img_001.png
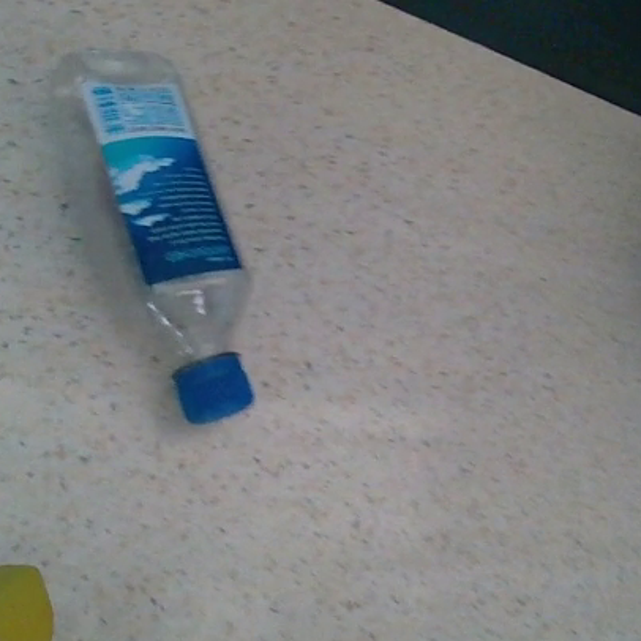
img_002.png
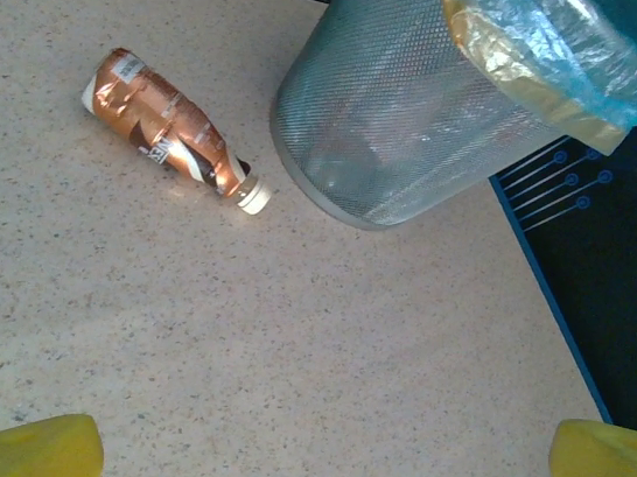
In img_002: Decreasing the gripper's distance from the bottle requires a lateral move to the left.
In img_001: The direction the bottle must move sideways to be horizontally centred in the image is right.
